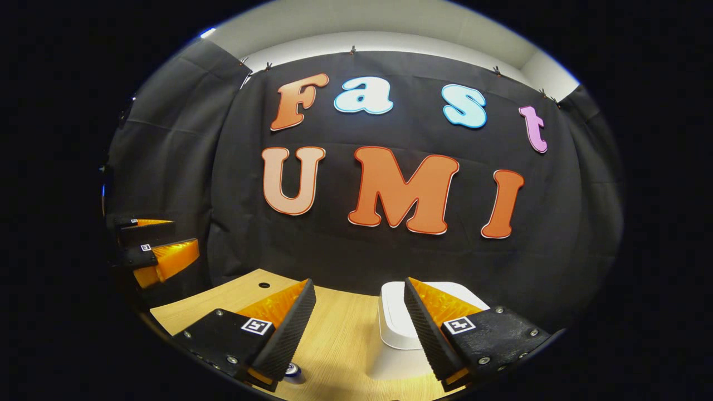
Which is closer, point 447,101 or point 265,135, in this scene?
point 447,101

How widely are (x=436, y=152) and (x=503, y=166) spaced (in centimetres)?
27.4

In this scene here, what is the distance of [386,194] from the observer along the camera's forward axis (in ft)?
1.83

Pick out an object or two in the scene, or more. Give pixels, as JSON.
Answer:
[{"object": "bin", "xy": [395, 323]}]

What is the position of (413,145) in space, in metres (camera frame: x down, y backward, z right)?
(-0.219, -0.520, 0.178)

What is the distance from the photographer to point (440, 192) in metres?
0.52

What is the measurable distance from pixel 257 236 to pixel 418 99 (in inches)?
35.48

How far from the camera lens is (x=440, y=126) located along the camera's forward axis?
1.614 ft

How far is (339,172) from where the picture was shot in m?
0.58

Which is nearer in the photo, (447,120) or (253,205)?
(447,120)

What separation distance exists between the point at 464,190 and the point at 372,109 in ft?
1.44

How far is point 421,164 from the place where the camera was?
1.706 feet

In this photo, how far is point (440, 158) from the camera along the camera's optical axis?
0.51 m

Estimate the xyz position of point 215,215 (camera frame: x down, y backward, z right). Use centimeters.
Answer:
(4.5, -55.7, -58.3)

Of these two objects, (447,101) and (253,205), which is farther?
(253,205)

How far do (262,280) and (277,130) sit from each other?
2.422 ft

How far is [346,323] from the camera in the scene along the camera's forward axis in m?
0.48

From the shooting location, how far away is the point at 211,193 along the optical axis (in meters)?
0.54
